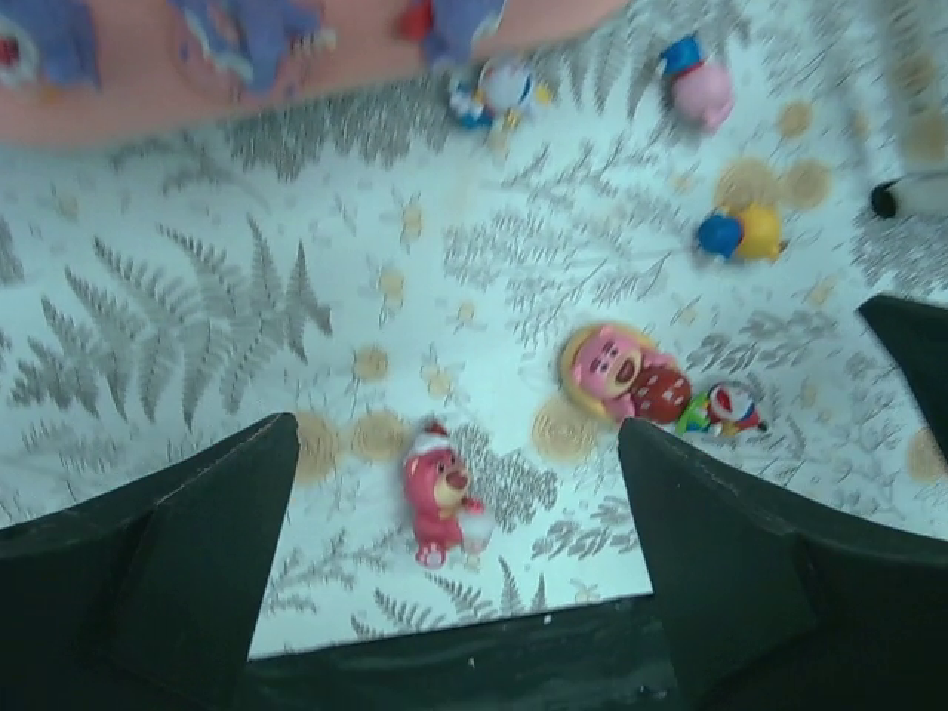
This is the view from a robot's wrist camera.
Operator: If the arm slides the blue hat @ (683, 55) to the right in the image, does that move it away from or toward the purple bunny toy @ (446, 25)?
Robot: away from
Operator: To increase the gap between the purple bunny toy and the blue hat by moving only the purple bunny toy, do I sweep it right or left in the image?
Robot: left
